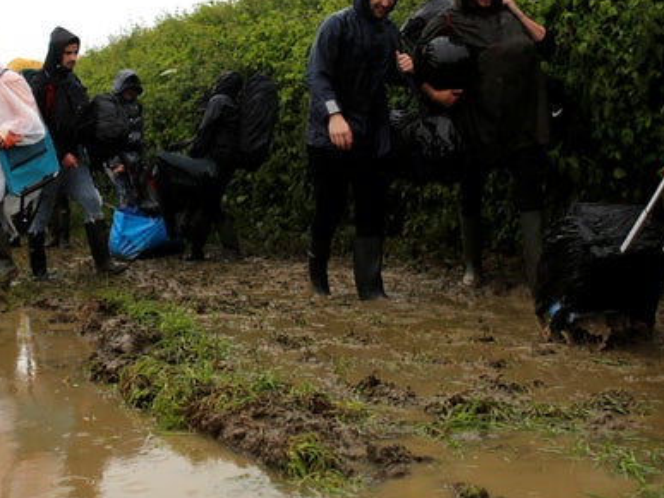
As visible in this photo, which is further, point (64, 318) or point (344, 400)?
point (64, 318)

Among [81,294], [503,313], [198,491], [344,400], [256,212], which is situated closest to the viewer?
[198,491]

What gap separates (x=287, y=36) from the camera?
10.1 metres

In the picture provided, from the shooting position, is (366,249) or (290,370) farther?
(366,249)

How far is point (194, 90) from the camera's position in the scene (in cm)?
1147

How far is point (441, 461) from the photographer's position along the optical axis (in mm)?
3503

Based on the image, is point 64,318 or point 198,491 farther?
point 64,318

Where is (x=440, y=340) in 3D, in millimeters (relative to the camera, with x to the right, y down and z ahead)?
(566, 482, 5582)

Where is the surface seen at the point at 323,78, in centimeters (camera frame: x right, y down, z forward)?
(-6, -116, 690)

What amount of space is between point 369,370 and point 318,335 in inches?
36.6

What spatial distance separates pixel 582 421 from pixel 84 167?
601 cm

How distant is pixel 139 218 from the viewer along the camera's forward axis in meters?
9.97

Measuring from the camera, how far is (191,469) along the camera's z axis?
351 cm

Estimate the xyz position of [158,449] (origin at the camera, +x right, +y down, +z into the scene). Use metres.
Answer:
(-0.64, 0.73, 3.75)

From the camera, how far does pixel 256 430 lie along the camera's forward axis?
3.74 m

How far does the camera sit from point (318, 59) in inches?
272

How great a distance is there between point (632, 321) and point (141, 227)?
18.7ft

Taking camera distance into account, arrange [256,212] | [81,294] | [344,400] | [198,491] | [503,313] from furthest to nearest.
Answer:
[256,212] → [81,294] → [503,313] → [344,400] → [198,491]

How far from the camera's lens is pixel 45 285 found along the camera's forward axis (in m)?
8.23

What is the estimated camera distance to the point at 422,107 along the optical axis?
23.8ft

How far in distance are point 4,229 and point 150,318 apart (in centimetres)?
264

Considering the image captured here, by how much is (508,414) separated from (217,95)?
6.07 metres

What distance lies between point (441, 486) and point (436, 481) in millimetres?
49
